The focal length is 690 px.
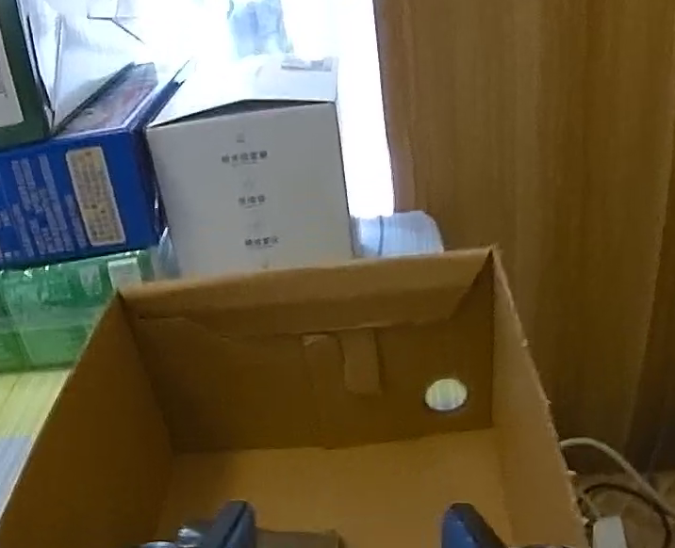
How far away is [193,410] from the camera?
42.1 cm

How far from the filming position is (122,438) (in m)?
0.361

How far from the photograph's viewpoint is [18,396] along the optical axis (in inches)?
20.44

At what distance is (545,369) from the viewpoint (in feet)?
2.674

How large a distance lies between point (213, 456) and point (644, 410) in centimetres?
64.2

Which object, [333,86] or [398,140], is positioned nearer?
[333,86]

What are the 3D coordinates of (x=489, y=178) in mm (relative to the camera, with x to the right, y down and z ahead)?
(150, -96, 688)

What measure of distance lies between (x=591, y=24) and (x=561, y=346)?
1.229ft

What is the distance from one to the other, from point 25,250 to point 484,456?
13.99 inches

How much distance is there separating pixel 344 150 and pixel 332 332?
156mm

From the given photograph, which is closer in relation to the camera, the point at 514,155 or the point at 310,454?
the point at 310,454

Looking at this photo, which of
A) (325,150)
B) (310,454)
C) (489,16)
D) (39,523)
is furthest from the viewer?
(489,16)

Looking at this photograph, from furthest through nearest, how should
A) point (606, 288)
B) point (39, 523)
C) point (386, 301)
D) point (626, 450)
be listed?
point (626, 450) → point (606, 288) → point (386, 301) → point (39, 523)

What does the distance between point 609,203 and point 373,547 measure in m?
0.489

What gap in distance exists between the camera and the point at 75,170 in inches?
18.17

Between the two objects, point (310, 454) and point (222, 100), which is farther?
point (222, 100)

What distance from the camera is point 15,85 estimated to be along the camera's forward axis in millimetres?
428

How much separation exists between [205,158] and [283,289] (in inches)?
5.80

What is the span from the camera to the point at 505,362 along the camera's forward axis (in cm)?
35.0

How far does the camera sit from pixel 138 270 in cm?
49.7

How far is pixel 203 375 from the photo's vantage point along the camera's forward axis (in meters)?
0.407

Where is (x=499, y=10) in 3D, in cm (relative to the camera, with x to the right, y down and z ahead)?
(14.5, -24.3, 60.4)

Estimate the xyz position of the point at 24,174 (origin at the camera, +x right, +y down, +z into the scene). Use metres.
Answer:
(-0.220, -0.074, 0.463)
